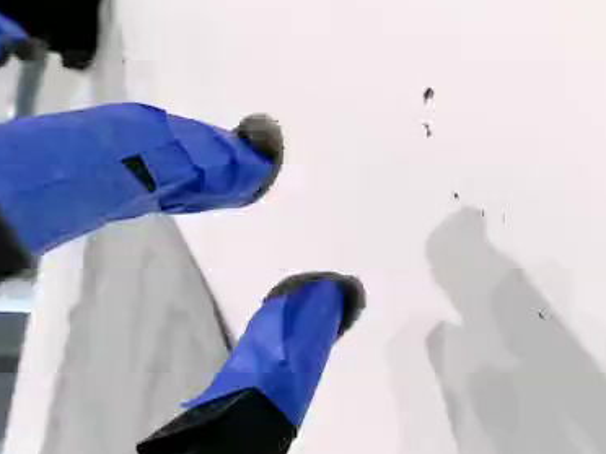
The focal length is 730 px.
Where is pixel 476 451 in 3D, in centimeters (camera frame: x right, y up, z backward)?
(3.4, -4.5, -14.4)

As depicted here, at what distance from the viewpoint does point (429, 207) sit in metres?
0.169

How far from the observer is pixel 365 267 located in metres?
0.190

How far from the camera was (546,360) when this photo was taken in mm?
131

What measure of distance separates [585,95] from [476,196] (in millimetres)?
33

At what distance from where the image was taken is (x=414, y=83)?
18.2 centimetres

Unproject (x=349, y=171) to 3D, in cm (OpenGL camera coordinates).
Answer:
(1.3, 1.6, -20.5)

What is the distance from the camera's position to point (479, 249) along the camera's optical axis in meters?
0.152

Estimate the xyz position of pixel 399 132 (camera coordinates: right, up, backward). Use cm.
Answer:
(2.5, 2.4, -18.5)

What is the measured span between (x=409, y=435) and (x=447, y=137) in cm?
6.8

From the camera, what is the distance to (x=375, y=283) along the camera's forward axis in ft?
0.608

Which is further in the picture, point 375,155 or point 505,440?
point 375,155

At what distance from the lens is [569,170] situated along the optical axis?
0.434 ft

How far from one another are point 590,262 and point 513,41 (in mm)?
53

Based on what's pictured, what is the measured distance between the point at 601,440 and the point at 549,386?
0.014m

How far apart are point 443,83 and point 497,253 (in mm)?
47

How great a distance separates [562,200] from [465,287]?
0.031 metres

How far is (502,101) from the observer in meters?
0.152

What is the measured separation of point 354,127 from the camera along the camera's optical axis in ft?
0.676

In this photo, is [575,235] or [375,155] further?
[375,155]
